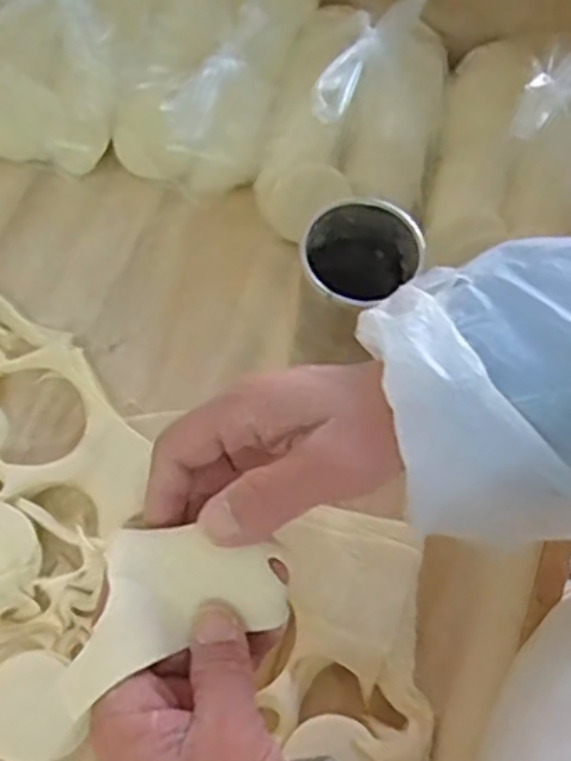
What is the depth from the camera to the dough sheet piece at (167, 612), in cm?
31.3
